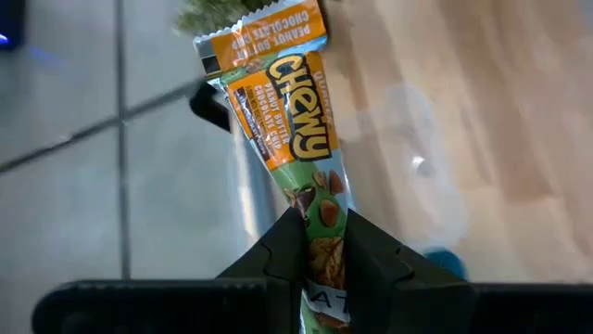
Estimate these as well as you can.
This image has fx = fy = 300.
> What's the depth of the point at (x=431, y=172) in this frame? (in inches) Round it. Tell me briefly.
Roughly 12 inches from the viewpoint.
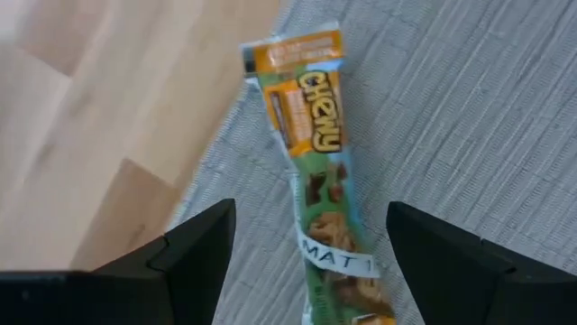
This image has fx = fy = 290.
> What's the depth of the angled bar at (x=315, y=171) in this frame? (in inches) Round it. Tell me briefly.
Roughly 5 inches from the viewpoint.
